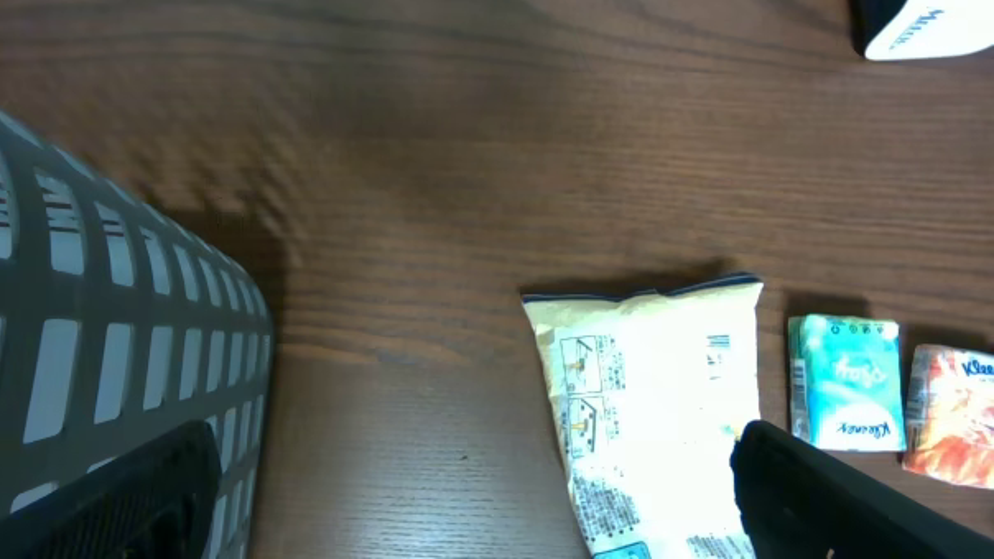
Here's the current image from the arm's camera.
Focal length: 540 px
Looking down the gripper's axis, the fingertips are behind the teal packet at (846, 403) by 15.7 centimeters.
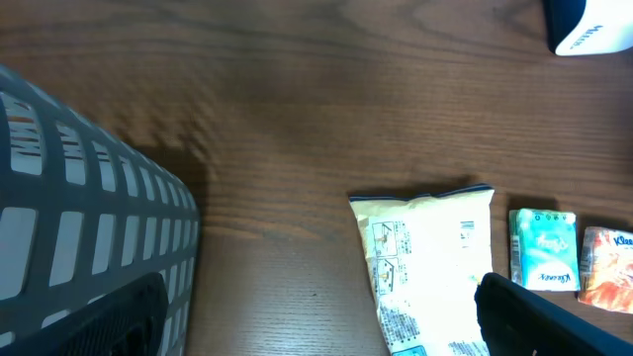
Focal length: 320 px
Looking down the gripper's axis, the fingertips are behind the small pack at (605, 293) by 14.6 centimeters.
